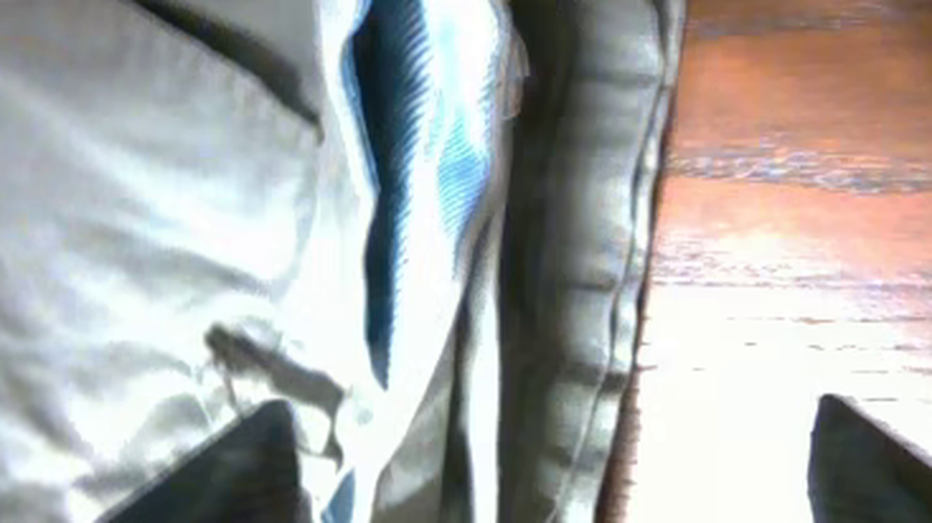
Relative to the gripper, how far over to the left or right is the shorts at pixel <77, 145>? Reply in plain English. It comes to 0.124 m to the left.
The shorts at pixel <77, 145> — depth? Reply in plain English. The camera is 0.214 m from the shorts at pixel <77, 145>.
